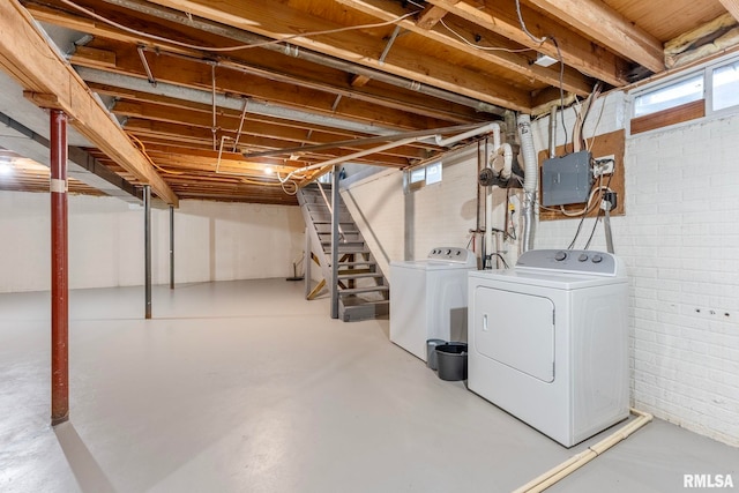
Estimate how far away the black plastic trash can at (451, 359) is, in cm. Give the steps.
Endpoints: (451, 342), (451, 381)
Actual span ≈ 31.3 cm
Apparent span = 381 - 342 = 39 px
Focal length ≈ 330 px
Depth = focal length * actual span / apparent span = 330 * 31.3 / 39 = 264.8 cm
